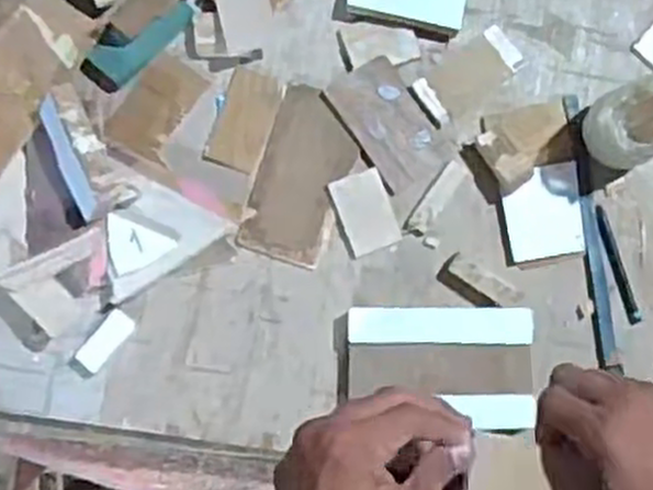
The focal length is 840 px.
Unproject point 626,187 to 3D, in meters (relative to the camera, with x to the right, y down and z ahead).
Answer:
(0.252, -0.047, 0.683)

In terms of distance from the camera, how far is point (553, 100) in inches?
27.31

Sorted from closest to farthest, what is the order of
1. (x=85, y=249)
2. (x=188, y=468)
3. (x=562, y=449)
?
(x=562, y=449) < (x=85, y=249) < (x=188, y=468)

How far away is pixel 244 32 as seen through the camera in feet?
2.286

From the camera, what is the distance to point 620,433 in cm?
46.8

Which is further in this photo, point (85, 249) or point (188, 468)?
point (188, 468)

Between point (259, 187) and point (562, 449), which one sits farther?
point (259, 187)

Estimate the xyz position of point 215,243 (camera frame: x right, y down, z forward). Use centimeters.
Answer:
(-8.7, -0.3, 70.1)

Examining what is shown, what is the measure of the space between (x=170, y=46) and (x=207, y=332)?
233mm

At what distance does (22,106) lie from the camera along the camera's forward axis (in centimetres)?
69.0

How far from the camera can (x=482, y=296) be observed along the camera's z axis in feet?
2.221

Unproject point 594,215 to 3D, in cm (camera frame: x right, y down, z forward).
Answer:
(22.3, -2.4, 68.2)

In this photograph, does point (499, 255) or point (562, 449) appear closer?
point (562, 449)

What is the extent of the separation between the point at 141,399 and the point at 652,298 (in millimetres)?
419

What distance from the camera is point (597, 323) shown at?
680 mm

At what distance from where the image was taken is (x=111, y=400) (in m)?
0.699

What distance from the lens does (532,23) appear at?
694 millimetres

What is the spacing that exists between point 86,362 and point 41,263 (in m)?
0.084

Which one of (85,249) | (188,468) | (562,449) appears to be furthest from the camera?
(188,468)

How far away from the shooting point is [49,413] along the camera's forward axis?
70.0 cm

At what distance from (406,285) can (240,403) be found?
16.0 cm

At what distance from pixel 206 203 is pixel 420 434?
0.289 meters

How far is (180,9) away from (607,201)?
385 mm
